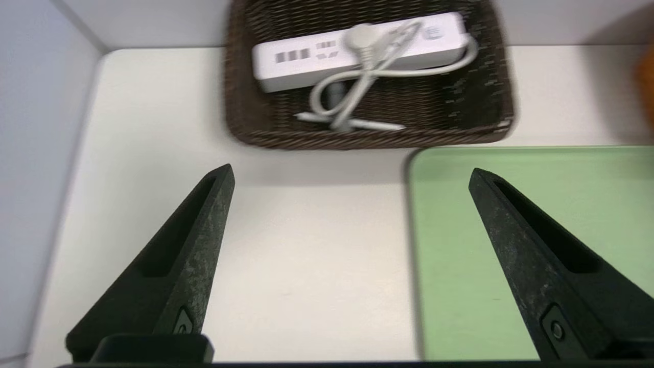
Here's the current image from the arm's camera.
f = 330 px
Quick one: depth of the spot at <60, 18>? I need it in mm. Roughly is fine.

Approx. 406 mm.

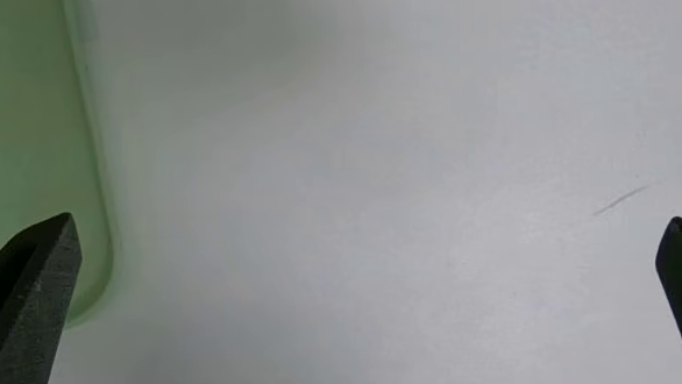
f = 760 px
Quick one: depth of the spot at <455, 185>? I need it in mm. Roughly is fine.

Approx. 305 mm.

